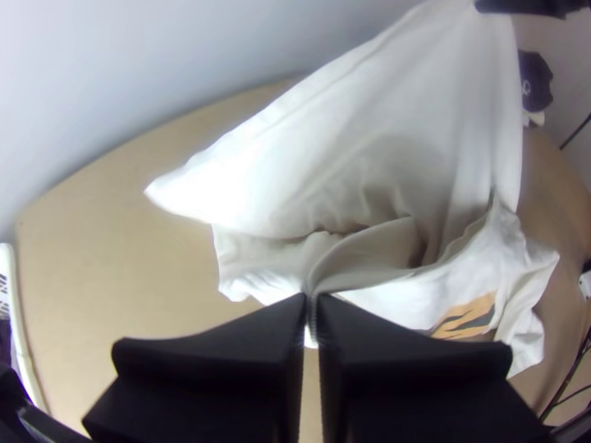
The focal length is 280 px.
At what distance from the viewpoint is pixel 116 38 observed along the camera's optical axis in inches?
13.44

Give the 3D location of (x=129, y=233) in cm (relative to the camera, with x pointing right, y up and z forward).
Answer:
(-23.5, -1.6, 35.1)

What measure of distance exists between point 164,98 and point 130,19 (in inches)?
7.89

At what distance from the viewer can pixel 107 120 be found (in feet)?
1.53

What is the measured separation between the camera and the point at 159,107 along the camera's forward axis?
52.1 centimetres

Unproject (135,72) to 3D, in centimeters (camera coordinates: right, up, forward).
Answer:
(-30.8, 28.2, 42.0)

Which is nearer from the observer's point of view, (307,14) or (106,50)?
(106,50)

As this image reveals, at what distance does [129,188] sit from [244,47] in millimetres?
362

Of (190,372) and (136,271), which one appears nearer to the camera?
(190,372)

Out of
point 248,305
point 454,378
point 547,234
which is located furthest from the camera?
point 547,234

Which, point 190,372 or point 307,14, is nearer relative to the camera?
point 190,372

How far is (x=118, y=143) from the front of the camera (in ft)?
1.73

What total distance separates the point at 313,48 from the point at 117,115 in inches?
18.28

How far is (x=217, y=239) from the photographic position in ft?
1.06

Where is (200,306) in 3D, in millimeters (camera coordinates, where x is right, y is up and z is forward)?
(-114, -100, 313)

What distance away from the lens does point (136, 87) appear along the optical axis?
0.45 m

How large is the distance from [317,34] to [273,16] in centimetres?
12.9

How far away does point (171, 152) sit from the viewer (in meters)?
0.41

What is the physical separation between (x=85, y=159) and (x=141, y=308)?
42.0cm

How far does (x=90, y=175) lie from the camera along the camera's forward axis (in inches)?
15.54

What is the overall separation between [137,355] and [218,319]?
0.29 meters

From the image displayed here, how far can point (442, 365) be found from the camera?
3.6cm

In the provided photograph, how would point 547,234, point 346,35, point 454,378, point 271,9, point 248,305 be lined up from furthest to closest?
point 346,35
point 271,9
point 547,234
point 248,305
point 454,378
